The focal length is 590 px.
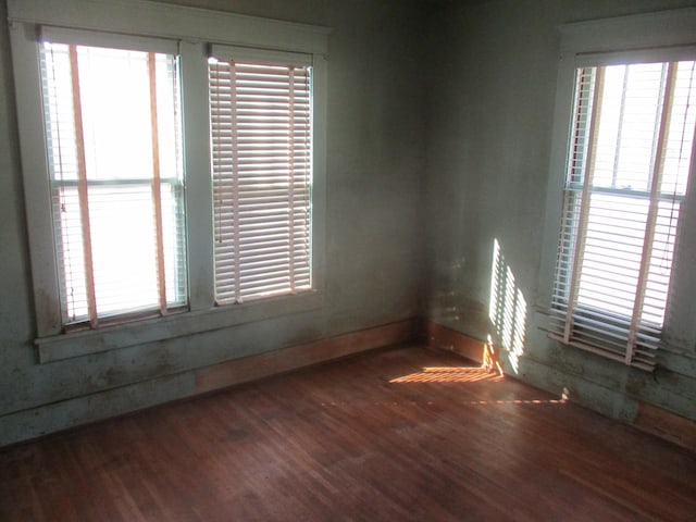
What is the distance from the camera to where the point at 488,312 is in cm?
451

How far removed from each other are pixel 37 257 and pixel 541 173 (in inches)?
124

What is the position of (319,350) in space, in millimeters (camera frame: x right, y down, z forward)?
(-221, 688, 4512)

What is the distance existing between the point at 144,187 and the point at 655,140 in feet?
9.72

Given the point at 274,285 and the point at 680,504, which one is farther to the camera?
the point at 274,285

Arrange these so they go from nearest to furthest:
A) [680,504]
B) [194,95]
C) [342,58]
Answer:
[680,504]
[194,95]
[342,58]

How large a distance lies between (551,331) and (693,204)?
4.00ft

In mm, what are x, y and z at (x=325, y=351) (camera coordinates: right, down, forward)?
(-172, 702, 4551)

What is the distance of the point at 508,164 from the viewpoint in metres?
4.22

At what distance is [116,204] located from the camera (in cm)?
340

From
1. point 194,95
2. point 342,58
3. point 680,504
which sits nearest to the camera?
point 680,504

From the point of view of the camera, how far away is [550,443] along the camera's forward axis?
346 cm

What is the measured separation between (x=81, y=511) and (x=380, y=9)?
372 centimetres

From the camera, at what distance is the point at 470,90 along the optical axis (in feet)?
14.6

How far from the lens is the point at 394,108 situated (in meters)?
4.57

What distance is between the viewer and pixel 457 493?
9.70 ft

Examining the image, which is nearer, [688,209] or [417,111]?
[688,209]

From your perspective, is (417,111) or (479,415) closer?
(479,415)

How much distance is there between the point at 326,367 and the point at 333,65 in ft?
7.25

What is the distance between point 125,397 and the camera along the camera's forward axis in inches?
144

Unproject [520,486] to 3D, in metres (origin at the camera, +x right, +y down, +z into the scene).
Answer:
(0.89, 1.16, 3.03)

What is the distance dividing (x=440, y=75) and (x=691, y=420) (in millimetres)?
2966

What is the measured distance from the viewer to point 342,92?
4.25 meters
